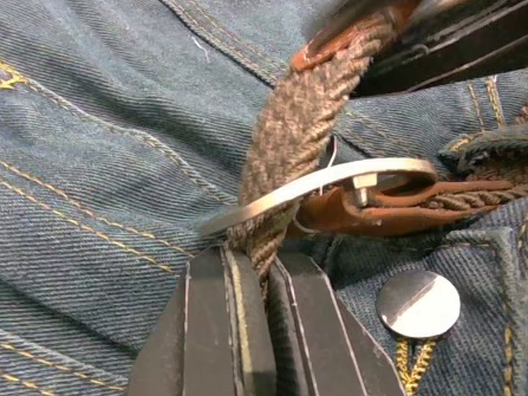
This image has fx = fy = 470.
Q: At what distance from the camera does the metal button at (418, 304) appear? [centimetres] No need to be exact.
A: 9 cm
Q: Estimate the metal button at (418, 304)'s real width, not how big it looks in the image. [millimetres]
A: 16 mm
